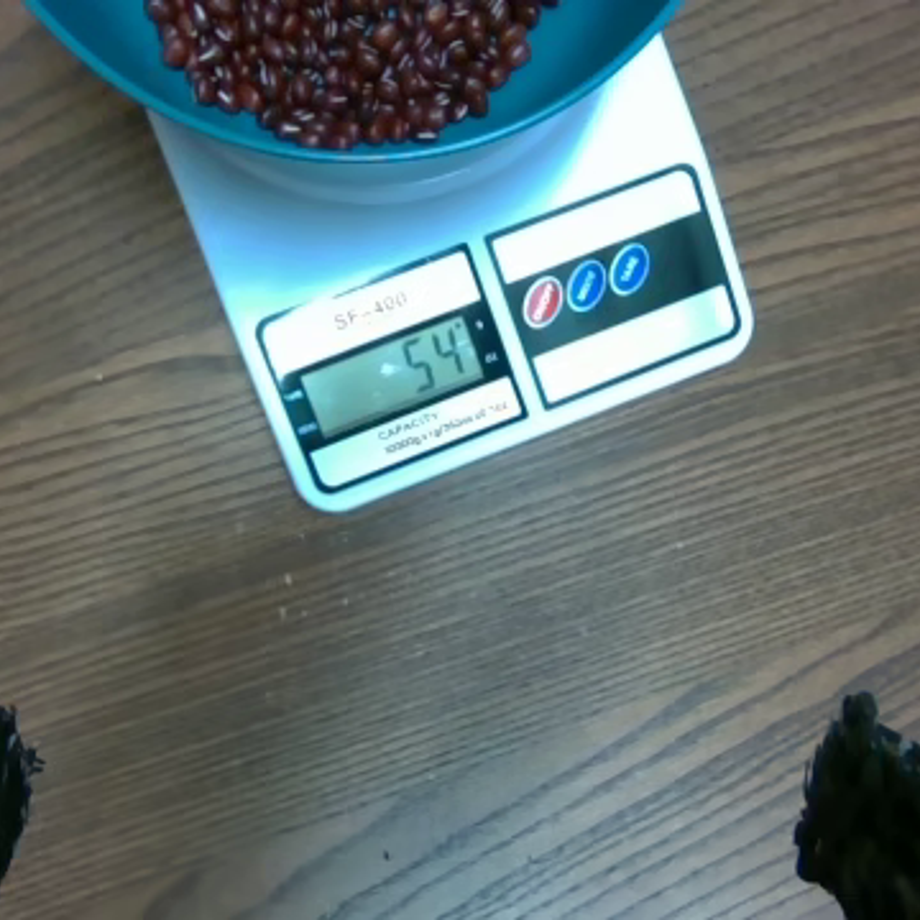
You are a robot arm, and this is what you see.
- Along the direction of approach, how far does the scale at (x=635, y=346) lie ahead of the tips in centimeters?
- 17.6 cm.
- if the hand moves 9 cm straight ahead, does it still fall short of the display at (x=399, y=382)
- Yes.
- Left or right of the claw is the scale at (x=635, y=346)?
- Right.
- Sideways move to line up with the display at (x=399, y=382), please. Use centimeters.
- Left by 0.9 cm.
